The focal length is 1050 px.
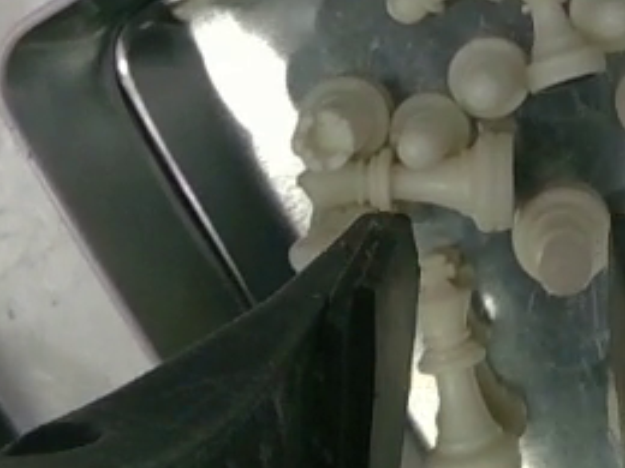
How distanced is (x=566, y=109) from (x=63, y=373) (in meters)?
0.121

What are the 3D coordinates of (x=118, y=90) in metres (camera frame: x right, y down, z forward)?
(-0.038, -0.030, 0.223)

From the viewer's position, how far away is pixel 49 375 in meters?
0.244

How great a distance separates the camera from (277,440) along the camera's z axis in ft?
0.267

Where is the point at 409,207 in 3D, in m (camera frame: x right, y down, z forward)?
(0.020, -0.005, 0.212)

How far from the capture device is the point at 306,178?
20.5cm

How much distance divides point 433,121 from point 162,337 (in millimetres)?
71

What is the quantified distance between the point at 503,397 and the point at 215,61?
9.0 cm

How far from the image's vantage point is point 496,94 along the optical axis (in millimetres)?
198

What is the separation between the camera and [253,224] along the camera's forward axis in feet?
0.735

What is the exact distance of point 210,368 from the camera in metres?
0.096

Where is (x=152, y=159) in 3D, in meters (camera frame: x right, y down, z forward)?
(-0.031, -0.016, 0.225)

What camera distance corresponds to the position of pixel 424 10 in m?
0.200

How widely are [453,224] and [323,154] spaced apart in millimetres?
37

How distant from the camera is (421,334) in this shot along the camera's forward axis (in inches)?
8.40

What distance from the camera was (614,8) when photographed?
18.7 cm
